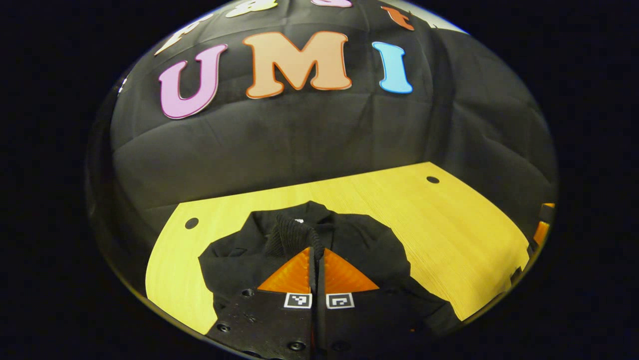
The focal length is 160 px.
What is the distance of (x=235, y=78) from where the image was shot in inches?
12.65

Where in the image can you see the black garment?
(350, 244)

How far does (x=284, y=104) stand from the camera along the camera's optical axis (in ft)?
1.323

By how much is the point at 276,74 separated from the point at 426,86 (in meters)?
0.565

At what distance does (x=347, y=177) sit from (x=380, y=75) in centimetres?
43.4

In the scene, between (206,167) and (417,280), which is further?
(206,167)

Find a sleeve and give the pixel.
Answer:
[294,234]

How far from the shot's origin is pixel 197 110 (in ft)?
1.100

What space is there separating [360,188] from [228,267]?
0.426 metres

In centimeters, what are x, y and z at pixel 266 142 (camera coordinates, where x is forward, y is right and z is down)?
(44.6, -15.7, -13.4)

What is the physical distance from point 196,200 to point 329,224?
0.502 m

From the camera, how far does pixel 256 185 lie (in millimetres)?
504

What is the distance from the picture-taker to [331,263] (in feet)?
0.359

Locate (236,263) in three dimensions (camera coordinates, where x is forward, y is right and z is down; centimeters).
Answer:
(22.2, -15.0, 16.9)

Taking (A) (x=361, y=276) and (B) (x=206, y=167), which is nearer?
(A) (x=361, y=276)

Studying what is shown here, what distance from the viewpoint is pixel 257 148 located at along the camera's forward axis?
448mm

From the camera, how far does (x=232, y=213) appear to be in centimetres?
38.6

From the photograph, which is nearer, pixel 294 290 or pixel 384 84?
pixel 294 290

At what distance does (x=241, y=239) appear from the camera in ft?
0.900
